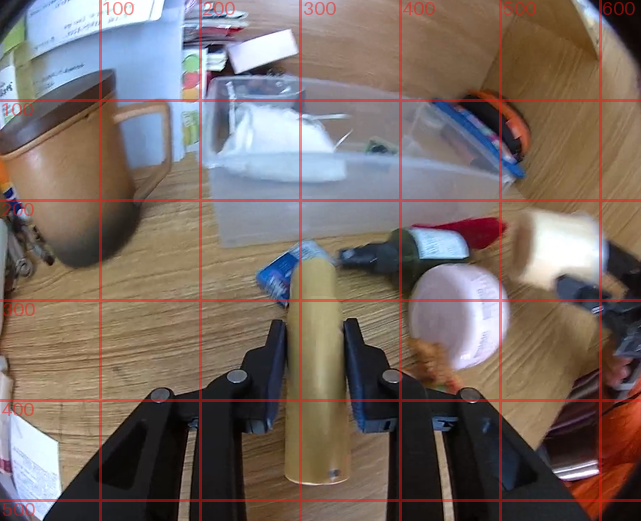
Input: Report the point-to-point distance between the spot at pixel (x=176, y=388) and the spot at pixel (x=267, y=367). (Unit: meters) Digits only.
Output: 0.069
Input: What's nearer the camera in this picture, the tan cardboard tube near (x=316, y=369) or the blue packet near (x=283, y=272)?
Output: tan cardboard tube
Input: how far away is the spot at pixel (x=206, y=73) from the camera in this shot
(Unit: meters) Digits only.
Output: 0.175
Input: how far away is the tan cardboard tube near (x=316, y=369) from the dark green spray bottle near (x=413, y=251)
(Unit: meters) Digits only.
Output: 0.096
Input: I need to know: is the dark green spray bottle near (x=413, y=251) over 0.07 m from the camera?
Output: yes
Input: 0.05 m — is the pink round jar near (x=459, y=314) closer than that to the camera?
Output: no
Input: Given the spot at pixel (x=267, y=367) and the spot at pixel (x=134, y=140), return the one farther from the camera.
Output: spot at pixel (x=134, y=140)
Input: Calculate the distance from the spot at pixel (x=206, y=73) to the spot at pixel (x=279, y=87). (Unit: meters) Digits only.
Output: 0.078
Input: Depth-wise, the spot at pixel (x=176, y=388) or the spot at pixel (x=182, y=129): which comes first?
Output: spot at pixel (x=176, y=388)
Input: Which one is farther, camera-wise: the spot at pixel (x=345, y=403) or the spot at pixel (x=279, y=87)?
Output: spot at pixel (x=279, y=87)
